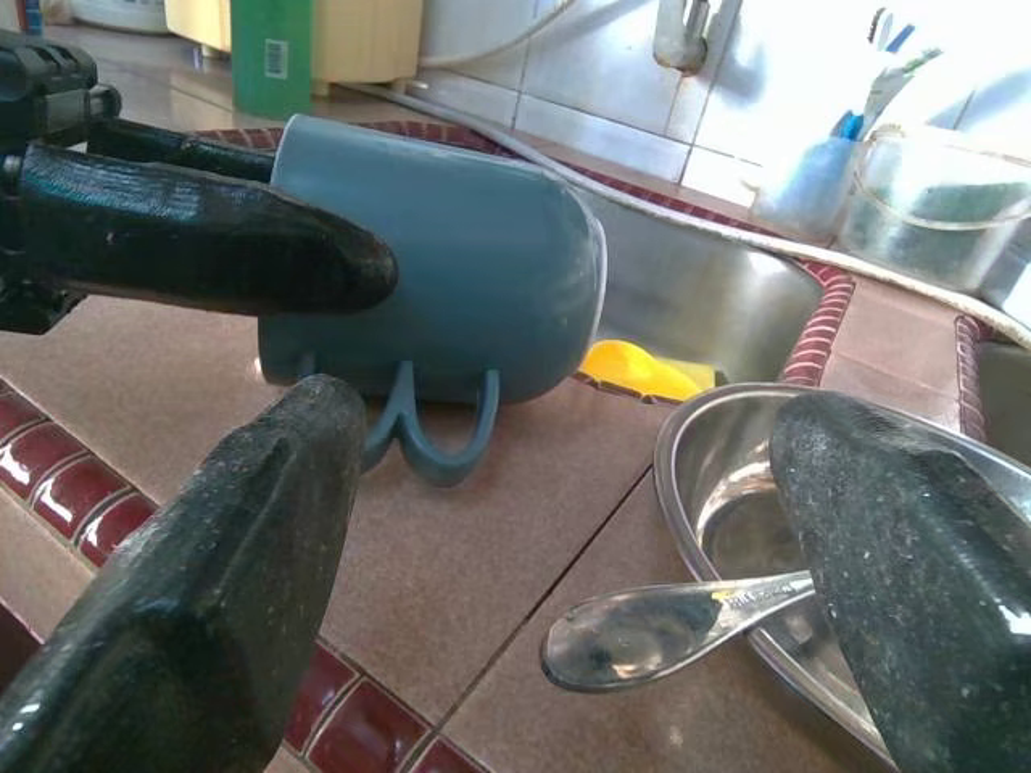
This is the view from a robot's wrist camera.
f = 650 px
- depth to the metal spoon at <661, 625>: 10.8 cm
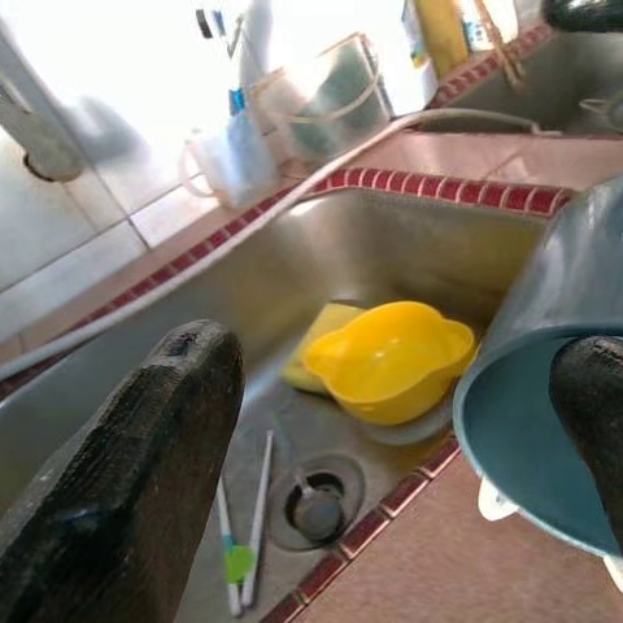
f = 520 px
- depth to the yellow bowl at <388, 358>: 44.5 cm
